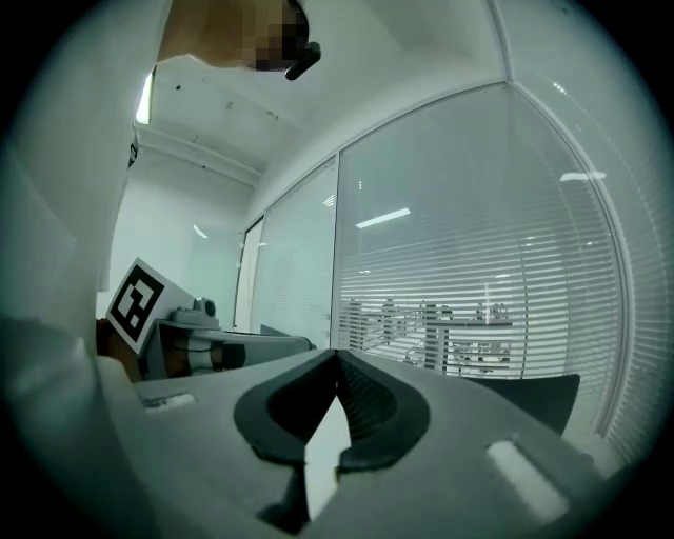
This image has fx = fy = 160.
Looking at this photo, is the surface at (382,193) farther from the camera than the surface at (222,257)?
[A] Yes [B] No
B
Looking at this photo, is the surface at (333,267) farther from the camera than the surface at (425,207)?
[A] No [B] Yes
B
Looking at this photo, is the surface at (425,320) farther from the camera than the surface at (224,307)?
[A] Yes [B] No
B
Estimate the distance from the camera to the surface at (196,204).
[A] 80.4 inches [B] 37.2 inches
A
need distance the surface at (222,257) to the surface at (224,307)
[A] 32.3 inches [B] 16.4 inches [C] 11.7 inches [D] 23.0 inches
A
Measure the straight-line distance from the surface at (425,320) to the surface at (333,267).
[A] 21.4 inches [B] 37.0 inches
A
need distance the surface at (382,193) to the surface at (425,207)
[A] 10.2 inches [B] 16.8 inches
A
